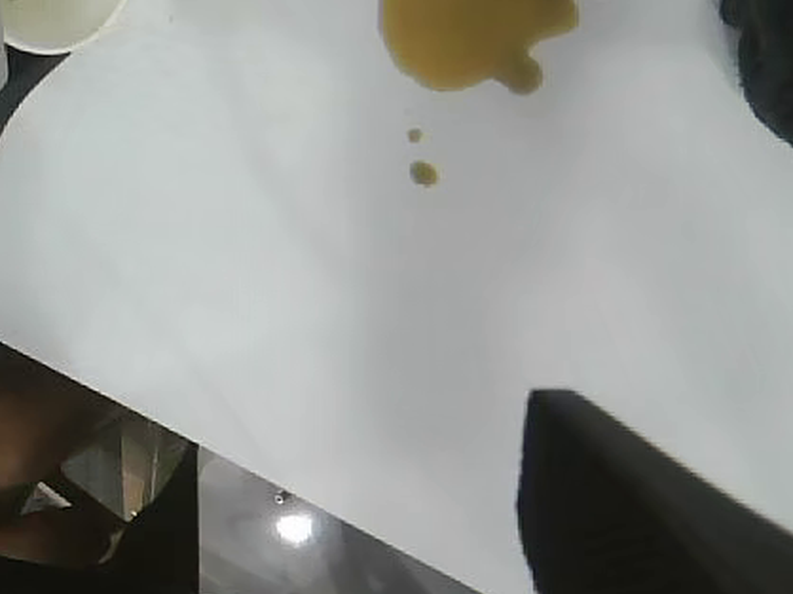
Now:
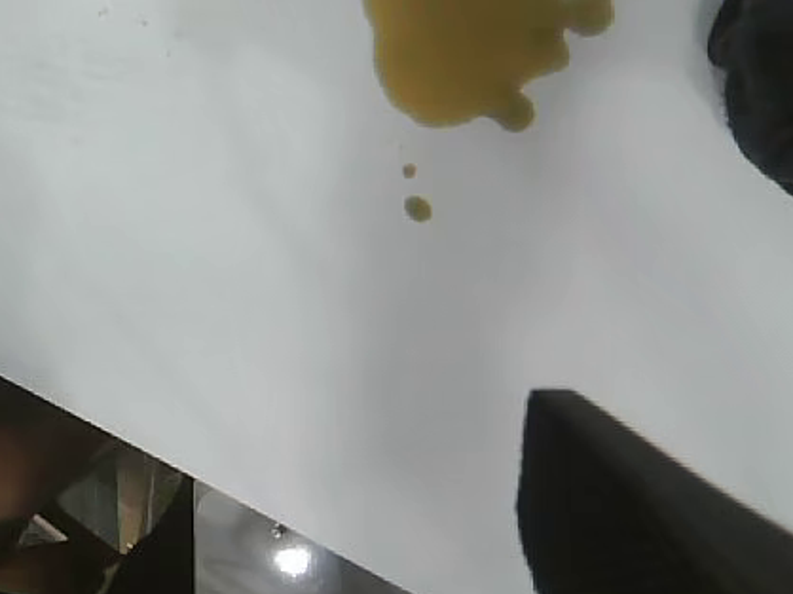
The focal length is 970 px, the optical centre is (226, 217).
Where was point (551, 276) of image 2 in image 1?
[558, 241]
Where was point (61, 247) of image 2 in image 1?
[63, 215]
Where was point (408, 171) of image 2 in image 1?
[414, 136]
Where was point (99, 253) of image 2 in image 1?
[102, 221]
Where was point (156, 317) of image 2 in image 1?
[159, 285]
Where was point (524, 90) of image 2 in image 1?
[532, 52]
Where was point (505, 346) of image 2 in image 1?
[511, 312]
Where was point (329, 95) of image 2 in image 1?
[333, 59]
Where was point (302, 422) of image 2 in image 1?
[306, 389]
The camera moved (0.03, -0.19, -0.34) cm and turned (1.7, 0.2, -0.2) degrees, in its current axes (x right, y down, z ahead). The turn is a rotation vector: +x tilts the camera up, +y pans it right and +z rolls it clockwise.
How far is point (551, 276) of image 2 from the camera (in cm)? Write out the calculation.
Same point in image 1: (558, 241)
Lens distortion: small
Without the rotation = (558, 241) rotated by (-1.7, -0.2, 0.2) degrees = (554, 271)
Parallax in y = 271 - 276 = -5 px, too small to triangulate
Estimated depth ≈ 32.9 cm
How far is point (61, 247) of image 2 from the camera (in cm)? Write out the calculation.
Same point in image 1: (63, 215)
Lens distortion: small
Without the rotation = (63, 215) rotated by (-1.7, -0.2, 0.2) degrees = (59, 243)
Parallax in y = 243 - 247 = -4 px, too small to triangulate
Estimated depth ≈ 47.8 cm
